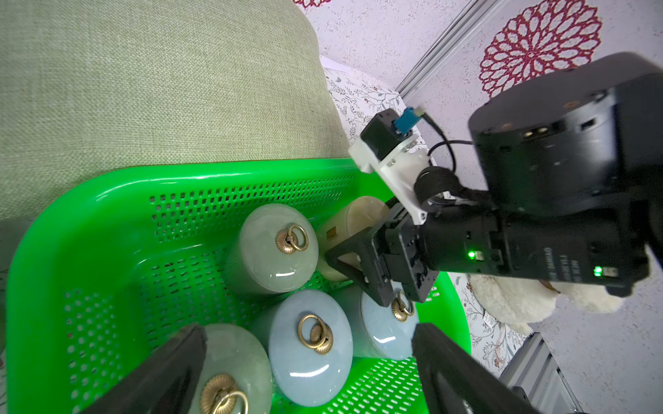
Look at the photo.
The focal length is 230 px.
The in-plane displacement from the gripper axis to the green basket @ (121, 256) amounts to 6.8 inches left and 1.7 inches down.
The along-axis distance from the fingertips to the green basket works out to 4.0 inches.
